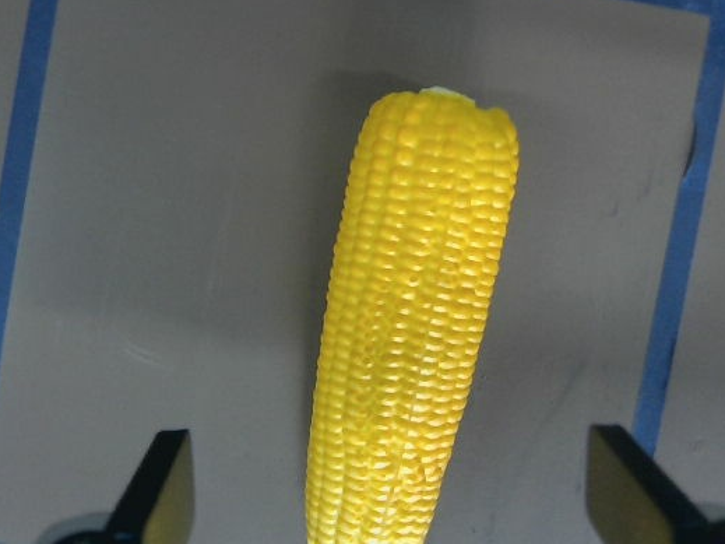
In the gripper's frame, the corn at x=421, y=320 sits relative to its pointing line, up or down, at 2cm up.
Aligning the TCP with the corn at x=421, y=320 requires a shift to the right.
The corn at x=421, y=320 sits 19cm from the camera.
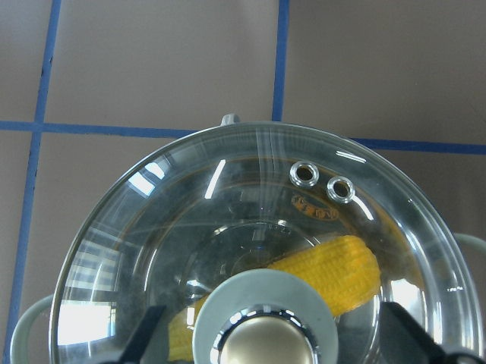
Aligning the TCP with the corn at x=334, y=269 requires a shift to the right.
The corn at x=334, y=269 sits 24cm from the camera.
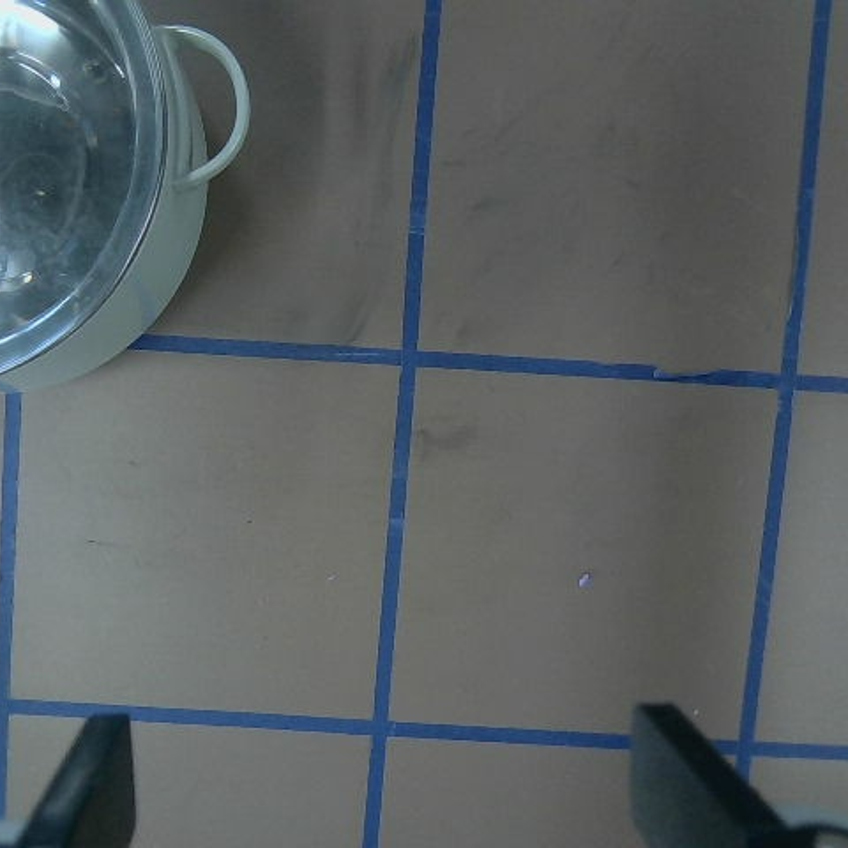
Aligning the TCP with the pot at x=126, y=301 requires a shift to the left.
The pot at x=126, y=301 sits 41cm from the camera.
